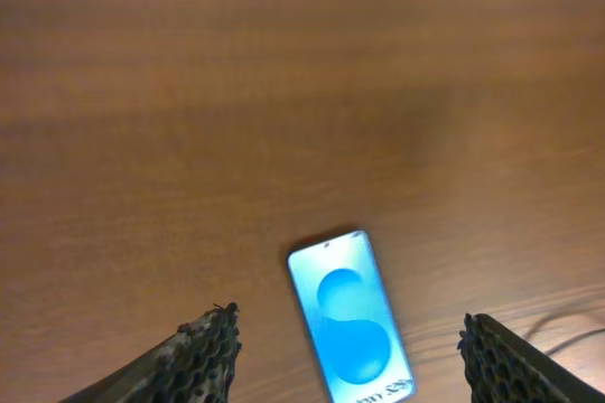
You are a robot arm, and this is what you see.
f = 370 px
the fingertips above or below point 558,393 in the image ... above
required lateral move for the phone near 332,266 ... left
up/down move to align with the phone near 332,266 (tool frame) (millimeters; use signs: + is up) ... -118
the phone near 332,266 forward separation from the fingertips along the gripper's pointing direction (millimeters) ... 189
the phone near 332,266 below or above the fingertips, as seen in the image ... above
